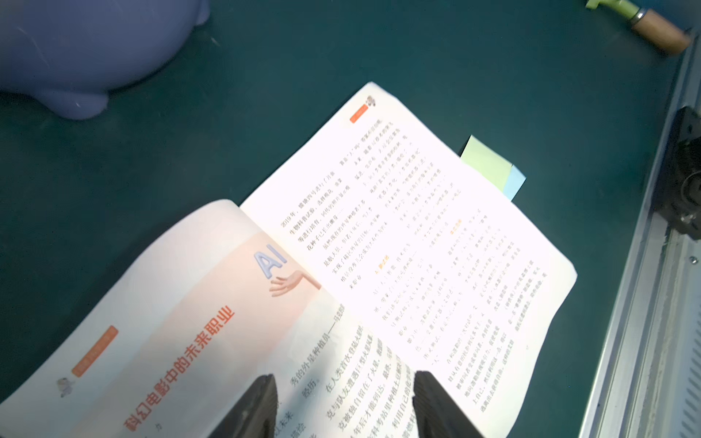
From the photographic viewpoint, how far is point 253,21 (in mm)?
212

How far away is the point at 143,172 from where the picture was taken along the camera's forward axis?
0.547 ft

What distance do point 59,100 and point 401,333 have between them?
0.258m

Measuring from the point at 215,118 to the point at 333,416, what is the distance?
20.3 cm

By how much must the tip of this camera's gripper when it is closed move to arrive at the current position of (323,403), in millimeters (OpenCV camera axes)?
(-13, 38, 37)

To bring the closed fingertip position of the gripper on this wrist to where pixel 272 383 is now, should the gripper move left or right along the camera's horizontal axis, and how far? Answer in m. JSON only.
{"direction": "left", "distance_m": 0.027}

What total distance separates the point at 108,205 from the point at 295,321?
0.462ft

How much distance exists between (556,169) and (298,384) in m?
0.315

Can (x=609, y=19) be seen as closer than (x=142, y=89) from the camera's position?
No

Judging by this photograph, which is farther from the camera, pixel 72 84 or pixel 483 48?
pixel 483 48

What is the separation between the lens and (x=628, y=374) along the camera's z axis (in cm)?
23.1

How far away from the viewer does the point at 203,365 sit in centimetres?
12.2

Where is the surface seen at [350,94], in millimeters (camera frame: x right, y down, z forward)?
(3, -111, 218)

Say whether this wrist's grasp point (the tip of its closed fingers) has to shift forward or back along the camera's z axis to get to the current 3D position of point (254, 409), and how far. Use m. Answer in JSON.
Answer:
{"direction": "back", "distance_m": 0.023}

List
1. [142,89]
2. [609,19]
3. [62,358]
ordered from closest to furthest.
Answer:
[62,358] < [142,89] < [609,19]

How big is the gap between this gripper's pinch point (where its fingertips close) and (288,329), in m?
0.053

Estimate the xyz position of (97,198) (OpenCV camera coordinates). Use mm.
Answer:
(-161, -18, 158)

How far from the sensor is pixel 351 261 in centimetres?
18.0

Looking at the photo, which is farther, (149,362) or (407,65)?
(407,65)

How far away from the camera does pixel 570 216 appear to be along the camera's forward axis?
253 millimetres

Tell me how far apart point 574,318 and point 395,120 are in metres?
0.238

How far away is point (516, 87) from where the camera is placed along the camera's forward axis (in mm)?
275

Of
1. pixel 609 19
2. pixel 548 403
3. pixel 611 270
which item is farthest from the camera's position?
pixel 609 19

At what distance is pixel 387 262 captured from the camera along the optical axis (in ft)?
0.613

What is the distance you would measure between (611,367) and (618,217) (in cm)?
14.9

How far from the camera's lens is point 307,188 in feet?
0.608

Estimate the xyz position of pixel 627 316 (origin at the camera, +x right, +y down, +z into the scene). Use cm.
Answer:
(28.1, 8.2, 24.5)
